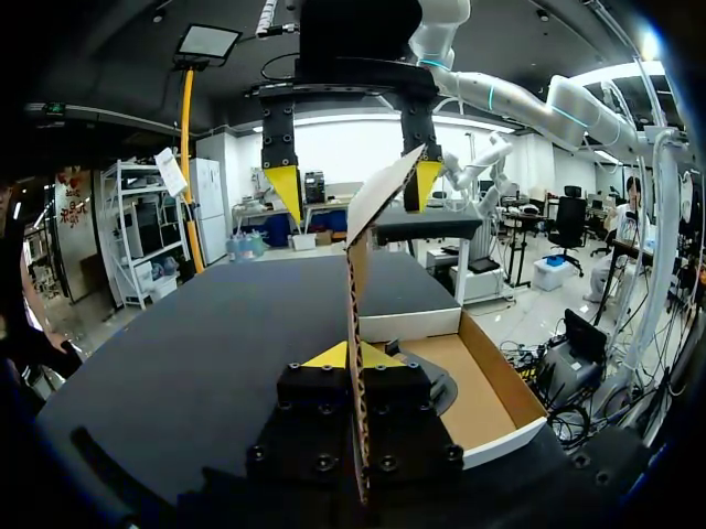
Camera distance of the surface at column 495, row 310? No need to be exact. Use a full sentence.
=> The picture puts the surface at column 495, row 310 at a depth of 1.6m.
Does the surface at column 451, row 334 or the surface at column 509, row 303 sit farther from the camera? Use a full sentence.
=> Between the surface at column 509, row 303 and the surface at column 451, row 334, the one that lies farther from the camera is the surface at column 509, row 303.
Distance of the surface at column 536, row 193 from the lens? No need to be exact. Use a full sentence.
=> In this image, the depth of the surface at column 536, row 193 is roughly 4.3m.
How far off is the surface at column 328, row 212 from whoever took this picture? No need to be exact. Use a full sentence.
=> The estimated depth of the surface at column 328, row 212 from the camera is 4.4m.
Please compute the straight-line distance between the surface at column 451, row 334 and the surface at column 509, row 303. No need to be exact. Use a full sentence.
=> The straight-line distance between the surface at column 451, row 334 and the surface at column 509, row 303 is 1.9m.
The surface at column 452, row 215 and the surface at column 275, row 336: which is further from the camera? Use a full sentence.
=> Of the surface at column 452, row 215 and the surface at column 275, row 336, the more distant from the viewpoint is the surface at column 452, row 215.
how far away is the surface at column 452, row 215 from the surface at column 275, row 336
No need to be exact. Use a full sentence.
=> Between the surface at column 275, row 336 and the surface at column 452, row 215, the distance is 1.5m.
